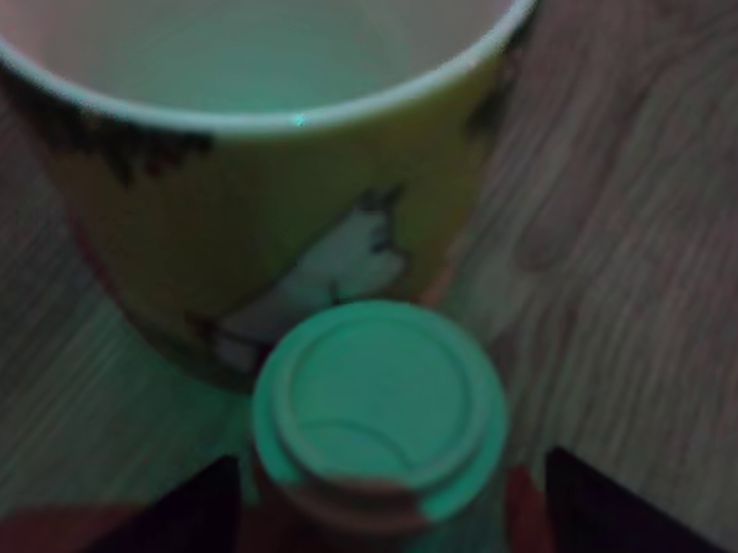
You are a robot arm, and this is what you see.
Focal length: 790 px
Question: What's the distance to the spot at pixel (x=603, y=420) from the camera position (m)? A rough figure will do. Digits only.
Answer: 0.16

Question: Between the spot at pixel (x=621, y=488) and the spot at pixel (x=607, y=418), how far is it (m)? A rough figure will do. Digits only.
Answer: 0.05

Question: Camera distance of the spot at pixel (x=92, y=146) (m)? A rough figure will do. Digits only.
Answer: 0.10

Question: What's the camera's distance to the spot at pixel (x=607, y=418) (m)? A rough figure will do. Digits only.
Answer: 0.16

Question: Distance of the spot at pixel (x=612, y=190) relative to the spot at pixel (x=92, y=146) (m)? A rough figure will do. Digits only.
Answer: 0.13

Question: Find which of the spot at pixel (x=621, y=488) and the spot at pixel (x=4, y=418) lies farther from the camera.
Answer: spot at pixel (x=4, y=418)

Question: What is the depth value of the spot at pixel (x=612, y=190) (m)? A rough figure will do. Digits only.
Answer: 0.19

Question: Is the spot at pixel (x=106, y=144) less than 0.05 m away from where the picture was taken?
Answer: Nope

